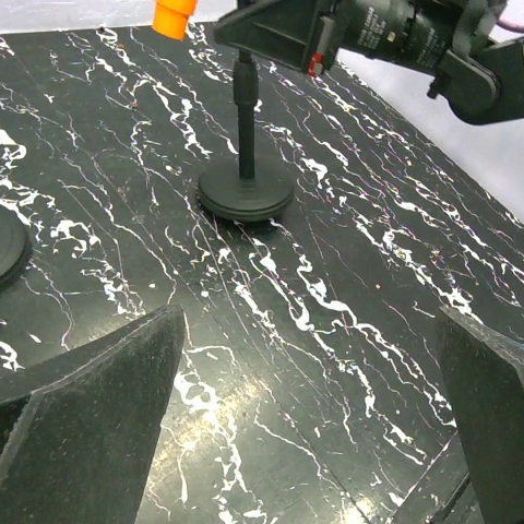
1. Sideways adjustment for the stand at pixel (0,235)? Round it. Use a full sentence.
With respect to the gripper tips, the lateral displacement of the stand at pixel (0,235) is 27 cm to the left.
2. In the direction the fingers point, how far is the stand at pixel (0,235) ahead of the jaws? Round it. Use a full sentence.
The gripper's remaining advance to be level with the stand at pixel (0,235) is 17 cm.
